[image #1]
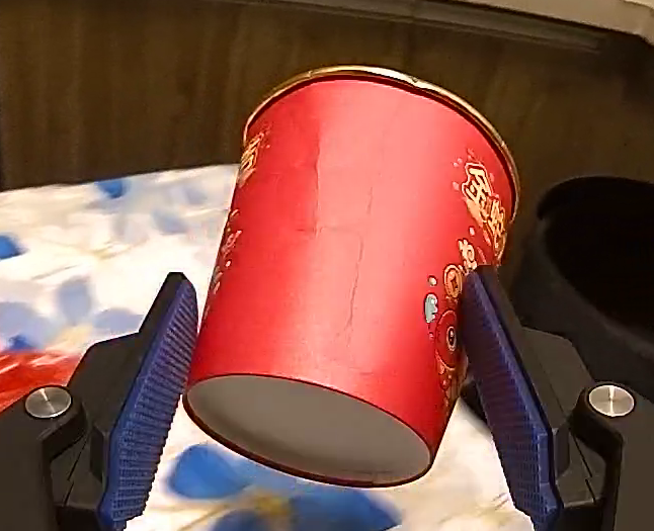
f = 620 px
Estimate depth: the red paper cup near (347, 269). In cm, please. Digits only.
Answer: 11.5
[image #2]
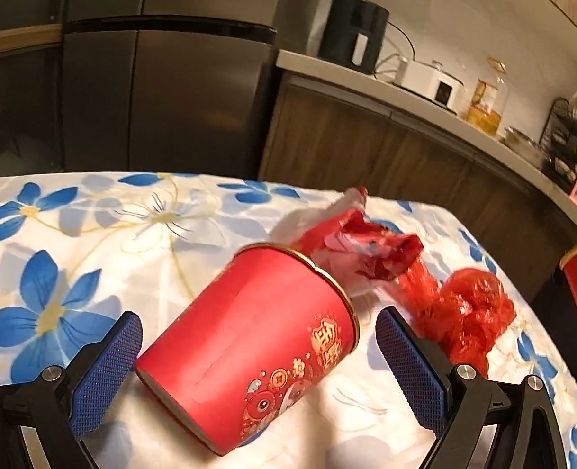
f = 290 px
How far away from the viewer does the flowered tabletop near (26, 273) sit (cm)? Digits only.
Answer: 12.8
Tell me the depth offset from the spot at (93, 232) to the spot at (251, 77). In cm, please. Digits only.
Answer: 41.6
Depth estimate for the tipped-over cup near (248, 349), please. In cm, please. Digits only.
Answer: 9.5
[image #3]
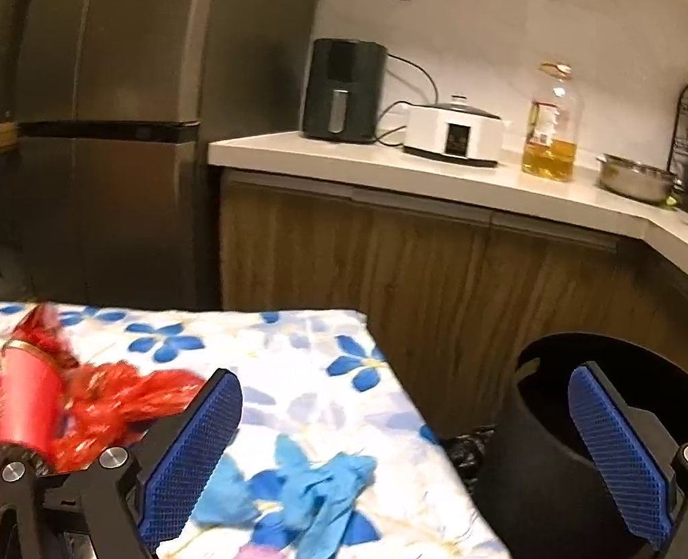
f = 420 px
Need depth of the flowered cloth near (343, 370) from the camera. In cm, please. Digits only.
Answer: 45.1
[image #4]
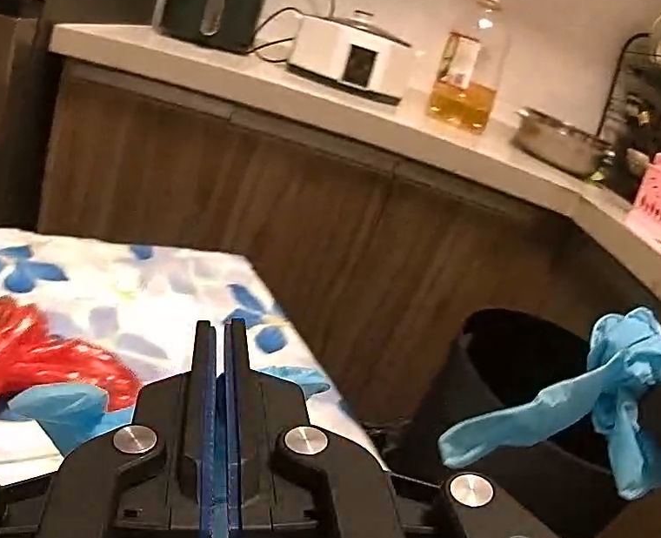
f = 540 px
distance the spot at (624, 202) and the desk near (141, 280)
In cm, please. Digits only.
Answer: 116.3
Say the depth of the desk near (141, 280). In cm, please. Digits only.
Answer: 47.3
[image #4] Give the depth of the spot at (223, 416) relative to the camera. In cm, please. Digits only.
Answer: 9.4
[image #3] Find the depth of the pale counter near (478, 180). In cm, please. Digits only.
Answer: 77.1
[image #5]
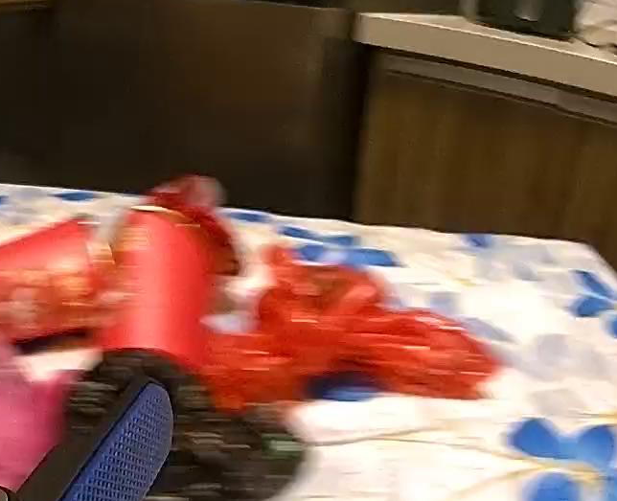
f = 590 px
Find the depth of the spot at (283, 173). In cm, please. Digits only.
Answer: 95.2
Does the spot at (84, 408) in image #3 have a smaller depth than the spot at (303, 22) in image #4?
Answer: yep
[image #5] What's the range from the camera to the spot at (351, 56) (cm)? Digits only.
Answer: 91.4
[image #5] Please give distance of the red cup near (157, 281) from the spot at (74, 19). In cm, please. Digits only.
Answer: 105.7
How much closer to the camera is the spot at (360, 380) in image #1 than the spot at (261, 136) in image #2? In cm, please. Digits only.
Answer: 69.9
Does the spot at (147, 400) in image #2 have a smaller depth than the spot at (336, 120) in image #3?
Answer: yep
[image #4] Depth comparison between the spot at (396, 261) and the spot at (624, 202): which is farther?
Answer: spot at (624, 202)
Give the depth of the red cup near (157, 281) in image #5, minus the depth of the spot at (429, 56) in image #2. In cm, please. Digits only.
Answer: -72.4
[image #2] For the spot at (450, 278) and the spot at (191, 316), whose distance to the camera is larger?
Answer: spot at (450, 278)
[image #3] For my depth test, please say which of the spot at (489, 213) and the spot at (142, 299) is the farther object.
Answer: spot at (142, 299)
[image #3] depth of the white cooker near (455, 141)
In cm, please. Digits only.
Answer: 96.3
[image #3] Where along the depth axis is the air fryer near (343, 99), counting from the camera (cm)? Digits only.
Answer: 103.9
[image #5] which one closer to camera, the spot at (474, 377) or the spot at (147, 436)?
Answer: spot at (147, 436)
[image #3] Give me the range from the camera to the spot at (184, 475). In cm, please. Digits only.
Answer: 8.1
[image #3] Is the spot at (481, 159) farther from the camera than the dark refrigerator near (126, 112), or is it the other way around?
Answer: spot at (481, 159)
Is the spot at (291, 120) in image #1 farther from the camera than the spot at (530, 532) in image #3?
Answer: nope
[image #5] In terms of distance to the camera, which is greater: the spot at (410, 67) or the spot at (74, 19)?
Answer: spot at (74, 19)
